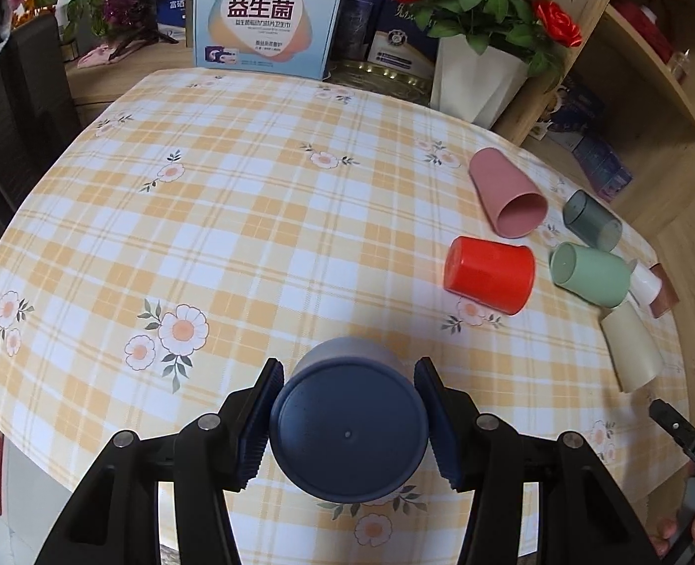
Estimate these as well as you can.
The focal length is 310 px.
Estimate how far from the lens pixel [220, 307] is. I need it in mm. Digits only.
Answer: 214
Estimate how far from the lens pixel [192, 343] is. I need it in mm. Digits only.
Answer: 196
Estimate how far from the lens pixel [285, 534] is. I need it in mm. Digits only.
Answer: 146
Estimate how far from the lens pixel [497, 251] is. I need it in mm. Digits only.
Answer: 232
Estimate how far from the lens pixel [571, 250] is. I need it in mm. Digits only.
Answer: 282
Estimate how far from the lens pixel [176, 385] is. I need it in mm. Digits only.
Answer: 179
